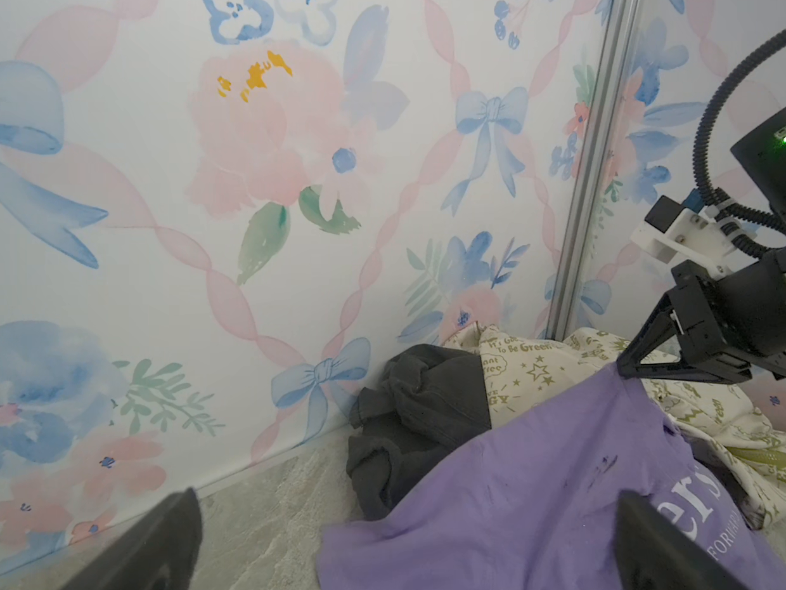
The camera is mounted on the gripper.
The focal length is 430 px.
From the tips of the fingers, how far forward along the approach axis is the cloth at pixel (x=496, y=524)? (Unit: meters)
0.181 meters more.
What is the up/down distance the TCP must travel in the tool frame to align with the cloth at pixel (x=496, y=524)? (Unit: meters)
Jog 0.270 meters down.
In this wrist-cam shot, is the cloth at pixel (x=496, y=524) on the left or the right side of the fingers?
Right, that's it.
